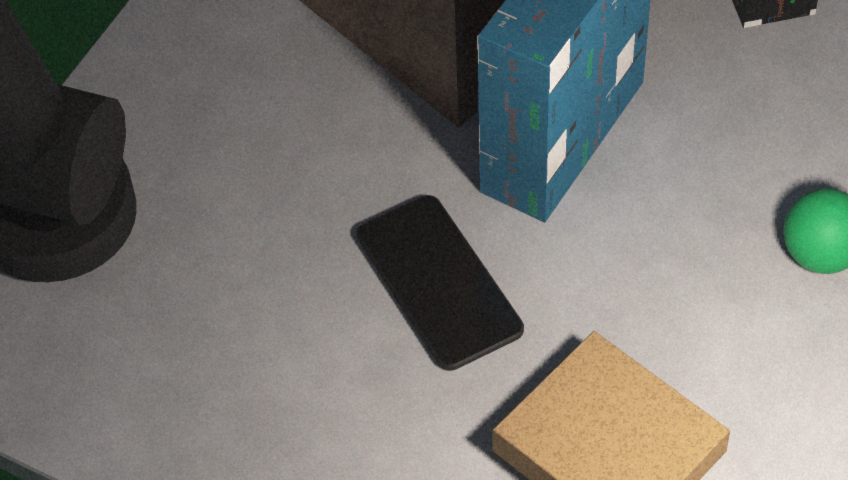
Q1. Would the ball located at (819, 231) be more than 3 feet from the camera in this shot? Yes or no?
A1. yes

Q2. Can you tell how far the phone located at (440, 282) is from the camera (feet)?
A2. 5.3 feet

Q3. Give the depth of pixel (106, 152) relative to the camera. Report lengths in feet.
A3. 5.3 feet

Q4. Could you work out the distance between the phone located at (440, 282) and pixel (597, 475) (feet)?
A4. 0.7 feet

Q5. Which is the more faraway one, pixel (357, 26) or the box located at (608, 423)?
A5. pixel (357, 26)

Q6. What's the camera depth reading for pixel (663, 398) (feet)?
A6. 5.0 feet

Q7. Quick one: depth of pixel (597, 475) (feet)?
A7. 4.9 feet

